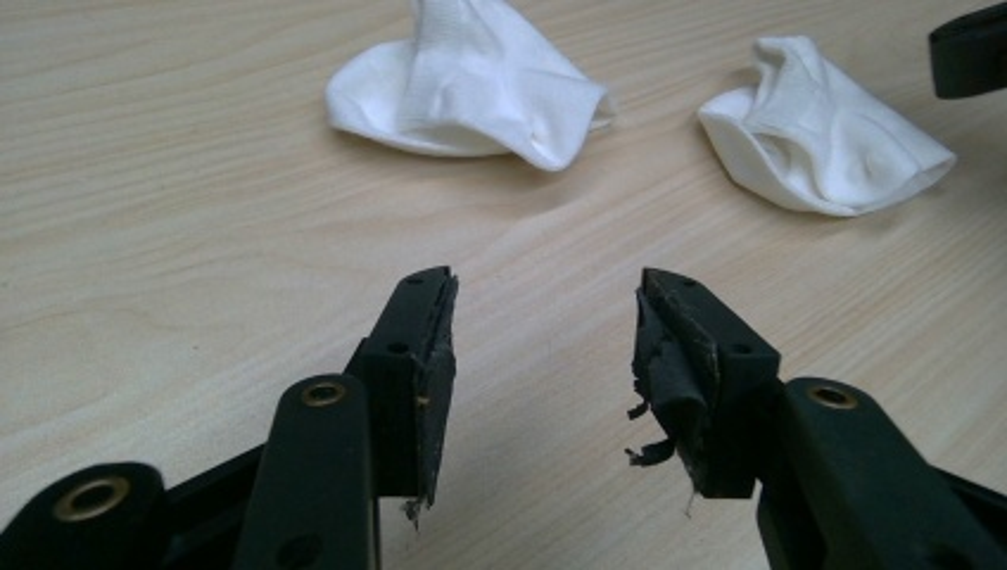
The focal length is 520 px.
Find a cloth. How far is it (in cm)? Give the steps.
Pixel: (820, 148)
Opposite edges: (744, 88), (889, 203)
Size in the image = sqrt((889 - 744)^2 + (203 - 88)^2) = 185 px
Physical size ≈ 7.8 cm
Depth = focal length * physical size / size in the image = 520 * 7.8 / 185 = 21.9 cm
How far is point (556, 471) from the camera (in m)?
0.131
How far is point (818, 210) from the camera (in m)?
0.197
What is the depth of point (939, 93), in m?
0.205
